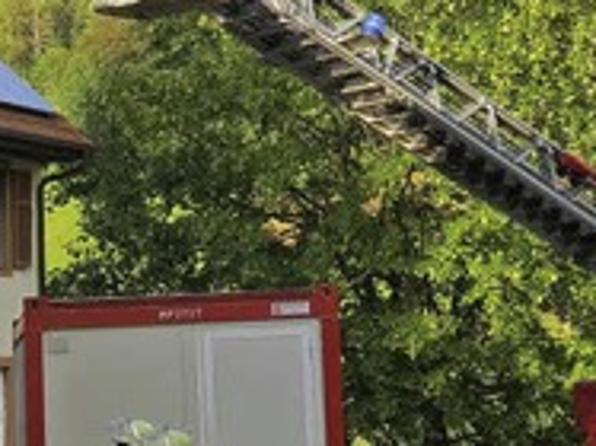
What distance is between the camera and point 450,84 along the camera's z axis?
20682 mm

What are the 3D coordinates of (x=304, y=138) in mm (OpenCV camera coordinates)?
(107, -1376, 33122)

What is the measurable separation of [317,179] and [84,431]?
62.9 feet

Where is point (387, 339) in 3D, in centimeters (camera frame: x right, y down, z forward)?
(141, 184, 3183)

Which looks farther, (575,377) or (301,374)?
(575,377)

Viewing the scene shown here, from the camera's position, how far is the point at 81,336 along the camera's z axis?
14365 mm

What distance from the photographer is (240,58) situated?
33149mm

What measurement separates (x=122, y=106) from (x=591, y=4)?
8085mm

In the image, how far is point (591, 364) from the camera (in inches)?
1247

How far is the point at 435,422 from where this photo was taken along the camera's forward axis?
33612mm

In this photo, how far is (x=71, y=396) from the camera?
47.0 ft

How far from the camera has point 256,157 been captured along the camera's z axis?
107 ft

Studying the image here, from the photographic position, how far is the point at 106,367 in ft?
47.0

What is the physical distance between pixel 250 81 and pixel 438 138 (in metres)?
12.3

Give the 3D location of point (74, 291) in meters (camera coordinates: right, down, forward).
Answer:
(-4.11, 1.26, 37.27)

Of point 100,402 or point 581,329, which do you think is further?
point 581,329

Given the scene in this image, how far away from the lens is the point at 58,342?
47.2 feet

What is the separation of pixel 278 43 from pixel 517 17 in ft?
42.7

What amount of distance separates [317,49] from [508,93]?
12.5 meters

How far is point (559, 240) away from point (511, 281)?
10525mm
